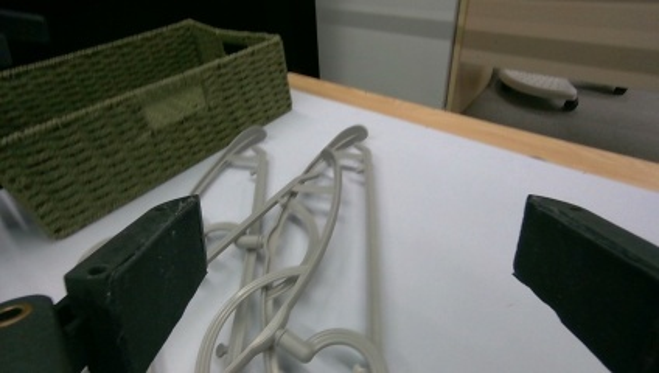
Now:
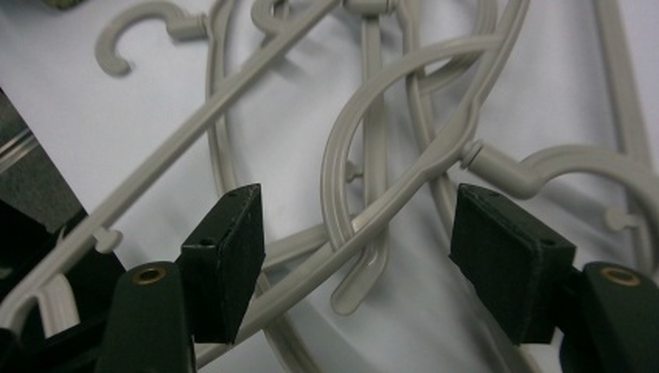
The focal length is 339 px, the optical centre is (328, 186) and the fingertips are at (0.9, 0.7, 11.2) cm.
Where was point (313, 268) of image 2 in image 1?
out of view
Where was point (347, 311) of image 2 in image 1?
out of view
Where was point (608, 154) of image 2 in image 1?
[352, 334]
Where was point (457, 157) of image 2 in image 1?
[273, 339]
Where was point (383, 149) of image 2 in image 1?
[242, 335]
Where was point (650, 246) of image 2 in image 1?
out of view
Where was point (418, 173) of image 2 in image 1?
[249, 349]
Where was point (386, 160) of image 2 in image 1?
[245, 341]
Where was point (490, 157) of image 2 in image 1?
[288, 338]
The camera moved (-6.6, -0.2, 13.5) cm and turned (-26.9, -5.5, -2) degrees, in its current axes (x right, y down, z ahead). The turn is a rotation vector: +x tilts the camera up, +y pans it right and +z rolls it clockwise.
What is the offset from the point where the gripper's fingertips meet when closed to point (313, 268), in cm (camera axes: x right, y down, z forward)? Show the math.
Same point in image 1: out of view, so can't triangulate
Depth by eye ≈ 12.5 cm
Right of the camera = (x − centre x) × depth / focal length = (313 − 328) × 12.5 / 339 = -0.6 cm
Down from the camera = (y − centre y) × depth / focal length = (268 − 186) × 12.5 / 339 = 3.0 cm
Offset = (right, down, depth) − fingertips = (-0.6, 3.0, 12.5) − (0.9, 0.7, 11.2) = (-1.5, 2.3, 1.3) cm
Between the fingers? no
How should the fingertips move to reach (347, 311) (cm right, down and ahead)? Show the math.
Same point in image 1: out of view, so can't triangulate
Depth by eye ≈ 12.3 cm
Right of the camera = (x − centre x) × depth / focal length = (347 − 328) × 12.3 / 339 = 0.7 cm
Down from the camera = (y − centre y) × depth / focal length = (311 − 186) × 12.3 / 339 = 4.5 cm
Offset = (right, down, depth) − fingertips = (0.7, 4.5, 12.3) − (0.9, 0.7, 11.2) = (-0.2, 3.8, 1.1) cm
Between the fingers? no
